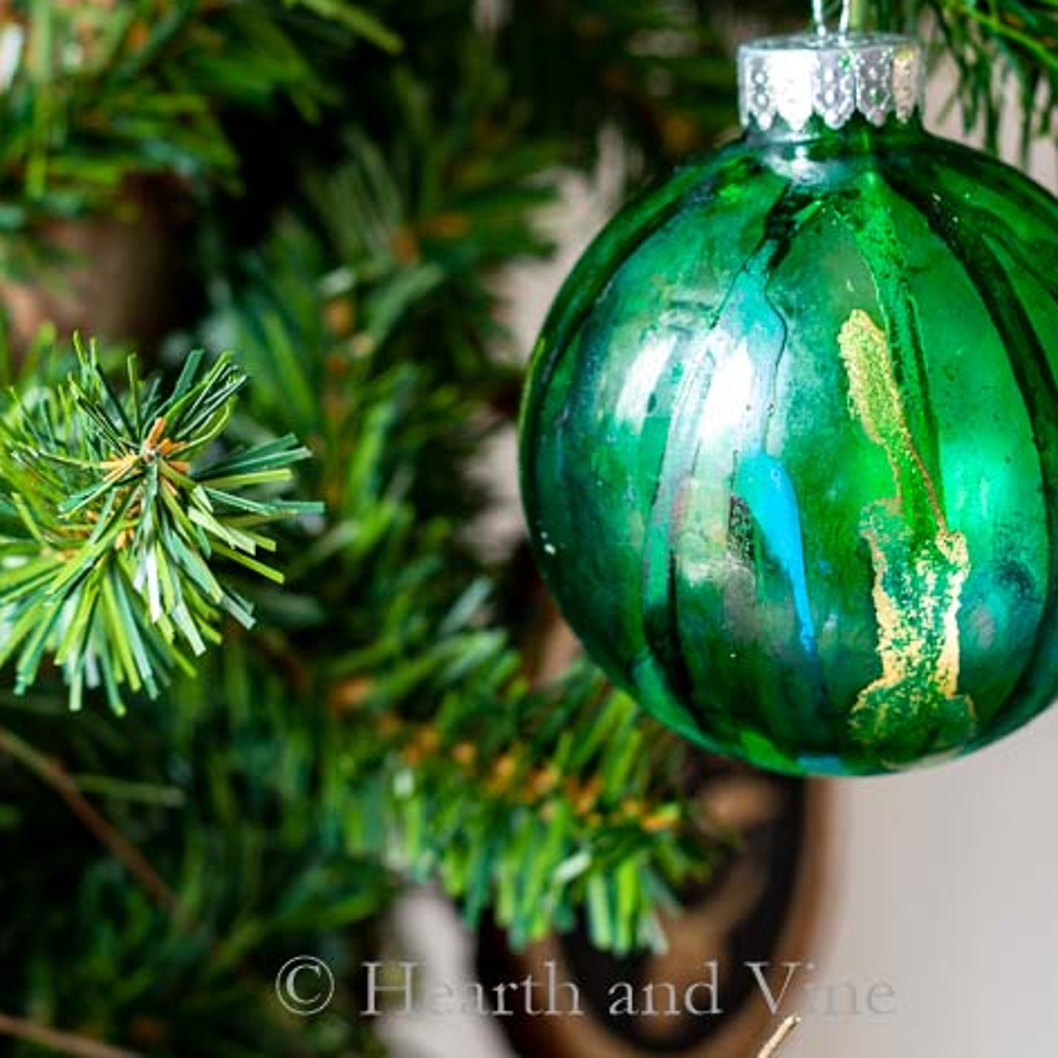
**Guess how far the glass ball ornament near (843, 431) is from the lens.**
Around 11.5 in.

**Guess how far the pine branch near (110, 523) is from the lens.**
Around 11.3 in.

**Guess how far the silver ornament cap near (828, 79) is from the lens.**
Around 12.2 in.

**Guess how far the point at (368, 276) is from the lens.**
Around 16.7 in.

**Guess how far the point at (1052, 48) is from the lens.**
Around 13.3 in.

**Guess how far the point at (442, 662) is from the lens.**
Around 15.1 in.

